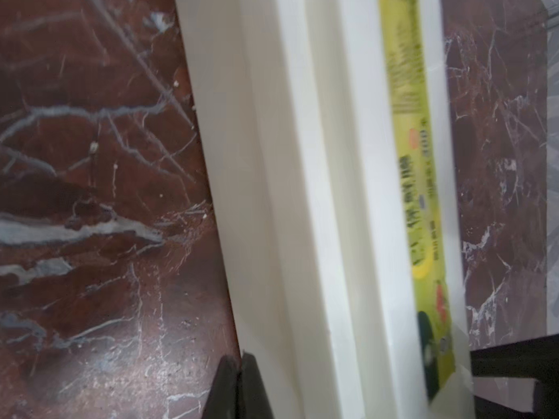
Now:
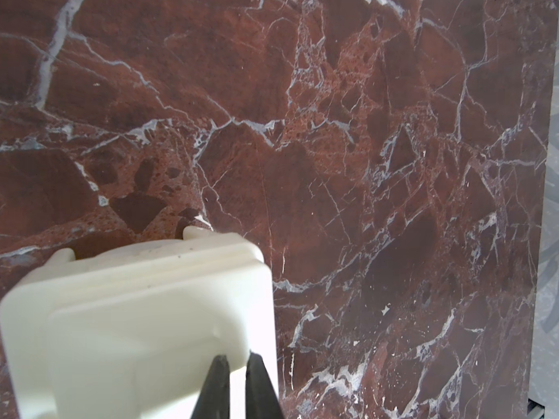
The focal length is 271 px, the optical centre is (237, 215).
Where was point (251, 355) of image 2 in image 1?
moved
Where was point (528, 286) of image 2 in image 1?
[540, 253]
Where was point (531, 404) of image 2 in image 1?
hidden
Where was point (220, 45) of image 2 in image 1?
out of view
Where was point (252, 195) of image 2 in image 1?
hidden
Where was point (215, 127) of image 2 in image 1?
out of view
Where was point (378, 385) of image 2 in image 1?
hidden
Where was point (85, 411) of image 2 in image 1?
out of view
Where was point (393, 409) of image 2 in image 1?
hidden
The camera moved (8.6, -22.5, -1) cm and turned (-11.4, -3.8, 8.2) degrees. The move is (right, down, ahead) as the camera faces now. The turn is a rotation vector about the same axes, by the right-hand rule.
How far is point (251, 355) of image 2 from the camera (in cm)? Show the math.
In image 1: it moved, so can't triangulate
Estimated depth ≈ 9.2 cm
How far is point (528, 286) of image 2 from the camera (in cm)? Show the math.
In image 1: (540, 253)
Lens distortion: small
With the camera's turn undone = (540, 253) rotated by (11.4, 3.8, -8.2) degrees = (585, 151)
Disparity in y = 151 − 286 = -135 px
Pixels from centre = 151 − 215 = -64 px
Depth = (focal length × move down − pixels from centre × move ahead) ÷ disparity = (271 × (-22.5) − (-64) × (-1)) ÷ (-135) = (-6097.5 − 64) ÷ (-135) = -6161.5 ÷ (-135) = 45.6 cm
